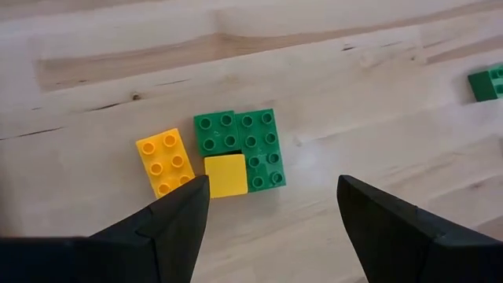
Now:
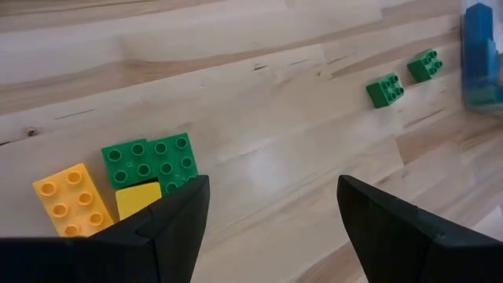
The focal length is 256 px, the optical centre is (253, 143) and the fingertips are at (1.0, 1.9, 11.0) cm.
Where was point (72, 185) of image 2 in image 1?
[168, 147]
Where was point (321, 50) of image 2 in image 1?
[417, 32]
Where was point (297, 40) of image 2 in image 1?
[392, 20]
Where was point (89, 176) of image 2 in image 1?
[181, 141]
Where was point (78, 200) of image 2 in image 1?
[171, 162]
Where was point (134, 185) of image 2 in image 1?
[221, 154]
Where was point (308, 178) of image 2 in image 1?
[388, 171]
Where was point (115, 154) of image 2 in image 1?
[206, 122]
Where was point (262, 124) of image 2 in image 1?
[345, 108]
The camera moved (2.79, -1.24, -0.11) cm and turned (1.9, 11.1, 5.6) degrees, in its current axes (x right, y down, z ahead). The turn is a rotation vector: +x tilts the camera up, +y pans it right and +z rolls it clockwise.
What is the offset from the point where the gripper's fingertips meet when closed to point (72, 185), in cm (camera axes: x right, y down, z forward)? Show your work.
Match in image 1: (168, 147)
Lens distortion: small
Corrected for the turn = (168, 147) rotated by (-1.9, -11.1, -5.6) degrees = (110, 168)
Disparity in x = 110 - 72 = 38 px
Pixels from centre = 110 - 253 = -143 px
Depth = (focal length * move right - pixels from centre * move ahead) / disparity = (256 * 2.79 - (-143) * (-0.11)) / 38 = (714.24 - 15.73) / 38 = 698.51 / 38 = 18.4 cm
Right of the camera ~ -13.2 cm
Down from the camera ~ 3.0 cm
Offset = (right, down, depth) - fingertips = (-13.2, 3.0, 18.4) - (1.0, 1.9, 11.0) = (-14.2, 1.1, 7.4) cm
Would the fingertips close on that exact spot? no
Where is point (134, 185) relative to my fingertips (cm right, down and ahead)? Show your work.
Match in image 1: (221, 154)
Lens distortion: small
Corrected for the turn = (221, 154) rotated by (-1.9, -11.1, -5.6) degrees = (170, 169)
Disparity in x = 170 - 134 = 36 px
Pixels from centre = 170 - 253 = -83 px
Depth = (focal length * move right - pixels from centre * move ahead) / disparity = (256 * 2.79 - (-83) * (-0.11)) / 36 = (714.24 - 9.13) / 36 = 705.11 / 36 = 19.6 cm
Right of the camera = (x - centre x) * depth / focal length = (134 - 253) * 19.6 / 256 = -9.1 cm
Down from the camera = (y - centre y) * depth / focal length = (185 - 143) * 19.6 / 256 = 3.2 cm
Offset = (right, down, depth) - fingertips = (-9.1, 3.2, 19.6) - (1.0, 1.9, 11.0) = (-10.1, 1.3, 8.6) cm
Would the fingertips close on that exact spot? no
